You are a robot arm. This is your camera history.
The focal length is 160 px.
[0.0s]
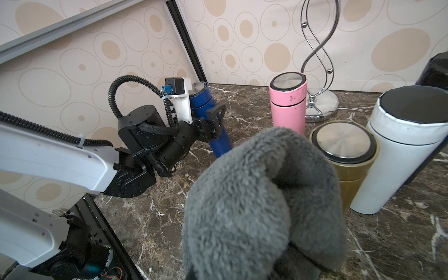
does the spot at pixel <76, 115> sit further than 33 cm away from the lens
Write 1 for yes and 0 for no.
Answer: 1
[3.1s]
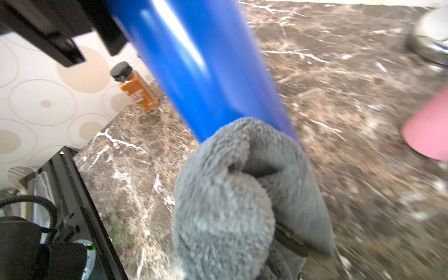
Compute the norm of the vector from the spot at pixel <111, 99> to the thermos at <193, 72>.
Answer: 49.8 cm
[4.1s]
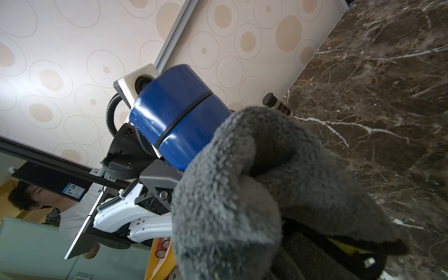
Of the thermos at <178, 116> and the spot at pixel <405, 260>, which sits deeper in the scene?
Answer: the spot at pixel <405, 260>
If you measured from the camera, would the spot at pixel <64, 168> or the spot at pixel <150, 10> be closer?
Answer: the spot at pixel <150, 10>
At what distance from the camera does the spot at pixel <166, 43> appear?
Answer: 47.6 cm
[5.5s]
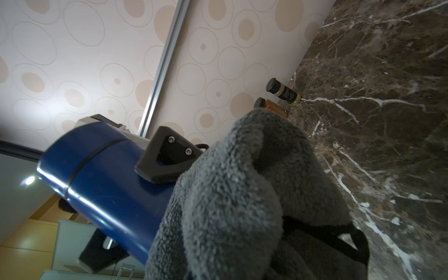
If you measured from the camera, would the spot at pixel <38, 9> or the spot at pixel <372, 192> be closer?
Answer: the spot at pixel <372, 192>
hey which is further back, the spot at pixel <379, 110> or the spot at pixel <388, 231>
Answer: the spot at pixel <379, 110>
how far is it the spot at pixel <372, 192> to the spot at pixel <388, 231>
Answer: 5.4 cm
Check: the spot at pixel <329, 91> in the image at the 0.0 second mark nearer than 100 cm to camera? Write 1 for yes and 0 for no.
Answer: 1
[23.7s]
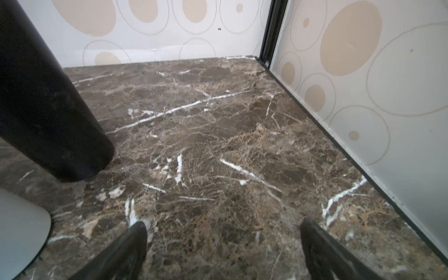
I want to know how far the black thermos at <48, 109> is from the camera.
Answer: 12.8 cm
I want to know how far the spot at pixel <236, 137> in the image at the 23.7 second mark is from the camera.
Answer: 23.7 cm
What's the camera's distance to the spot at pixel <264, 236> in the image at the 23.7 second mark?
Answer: 15.6 cm
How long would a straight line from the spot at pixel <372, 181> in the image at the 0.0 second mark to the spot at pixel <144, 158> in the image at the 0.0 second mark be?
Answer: 37.0 cm
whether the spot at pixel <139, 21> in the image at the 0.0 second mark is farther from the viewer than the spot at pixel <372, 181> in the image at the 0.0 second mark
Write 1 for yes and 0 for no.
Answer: 1
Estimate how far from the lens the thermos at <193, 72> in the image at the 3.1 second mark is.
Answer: 7.6 cm
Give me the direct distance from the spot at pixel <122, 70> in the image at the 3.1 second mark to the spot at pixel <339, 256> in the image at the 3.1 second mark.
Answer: 44.7 cm
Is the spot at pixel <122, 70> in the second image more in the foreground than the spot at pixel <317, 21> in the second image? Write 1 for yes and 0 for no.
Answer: 1
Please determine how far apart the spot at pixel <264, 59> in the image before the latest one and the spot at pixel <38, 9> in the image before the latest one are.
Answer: 68.9 cm
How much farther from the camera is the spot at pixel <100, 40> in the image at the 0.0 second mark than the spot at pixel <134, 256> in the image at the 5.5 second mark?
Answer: 42.8 cm
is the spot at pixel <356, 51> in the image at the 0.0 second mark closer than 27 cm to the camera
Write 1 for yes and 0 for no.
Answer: 0
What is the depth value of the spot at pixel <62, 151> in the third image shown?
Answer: 56.3 cm
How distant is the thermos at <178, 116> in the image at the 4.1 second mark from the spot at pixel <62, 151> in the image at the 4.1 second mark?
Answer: 72.5 cm
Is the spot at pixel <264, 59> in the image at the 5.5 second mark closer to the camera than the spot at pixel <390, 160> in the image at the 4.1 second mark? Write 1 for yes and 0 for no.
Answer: 0
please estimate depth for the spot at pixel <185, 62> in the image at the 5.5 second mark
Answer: 54.7 cm
